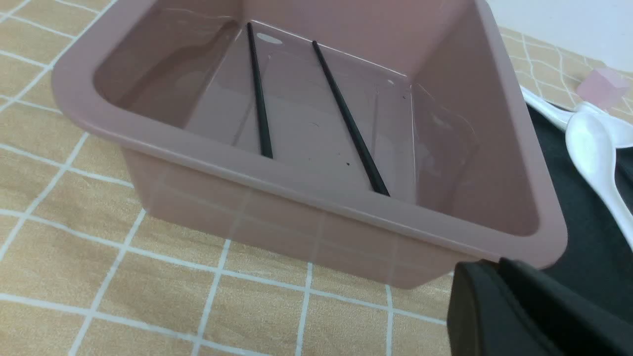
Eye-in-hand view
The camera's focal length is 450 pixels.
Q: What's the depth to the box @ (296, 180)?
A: 172 millimetres
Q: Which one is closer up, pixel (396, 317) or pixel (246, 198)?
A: Pixel (246, 198)
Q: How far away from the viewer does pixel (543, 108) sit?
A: 438 millimetres
